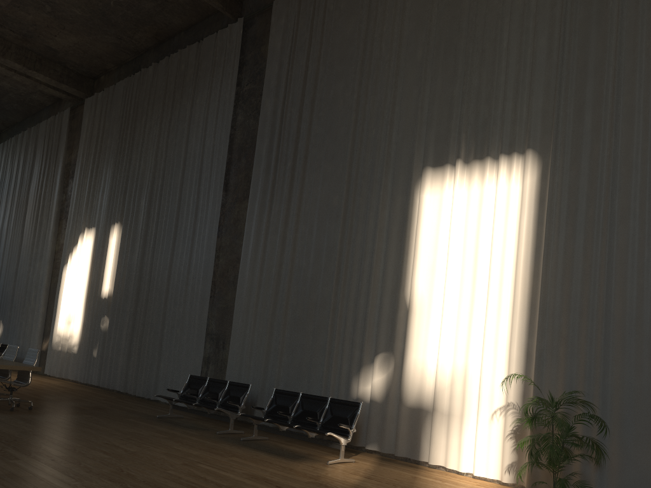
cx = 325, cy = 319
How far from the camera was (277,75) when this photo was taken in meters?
11.2

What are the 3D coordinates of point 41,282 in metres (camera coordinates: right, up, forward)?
(-9.09, 1.19, 17.86)

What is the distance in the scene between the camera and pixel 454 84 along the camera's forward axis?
837 cm

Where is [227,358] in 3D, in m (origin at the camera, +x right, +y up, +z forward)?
(-2.00, -0.79, 11.39)

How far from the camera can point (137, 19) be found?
46.0 feet

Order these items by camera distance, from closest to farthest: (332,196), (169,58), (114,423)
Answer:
(114,423) → (332,196) → (169,58)

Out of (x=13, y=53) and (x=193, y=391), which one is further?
(x=13, y=53)

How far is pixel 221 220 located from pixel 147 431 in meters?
5.34

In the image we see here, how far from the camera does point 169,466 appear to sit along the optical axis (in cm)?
620

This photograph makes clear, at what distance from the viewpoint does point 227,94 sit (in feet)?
40.5

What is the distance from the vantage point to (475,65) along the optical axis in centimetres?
823

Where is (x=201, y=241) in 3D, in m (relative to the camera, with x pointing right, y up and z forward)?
(-2.71, 1.72, 12.23)

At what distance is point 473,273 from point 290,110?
5.35 meters

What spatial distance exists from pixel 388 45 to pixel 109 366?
10.00 metres

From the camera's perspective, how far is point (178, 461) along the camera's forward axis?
6500mm

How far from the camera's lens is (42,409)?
9615 millimetres

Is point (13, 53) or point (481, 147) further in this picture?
point (13, 53)

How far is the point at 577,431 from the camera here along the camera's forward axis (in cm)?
661

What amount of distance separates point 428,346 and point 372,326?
1.10m

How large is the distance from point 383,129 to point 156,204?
683 cm

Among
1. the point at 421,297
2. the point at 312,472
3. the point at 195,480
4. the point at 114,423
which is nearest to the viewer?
the point at 195,480

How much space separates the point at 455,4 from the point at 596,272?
4.84 meters
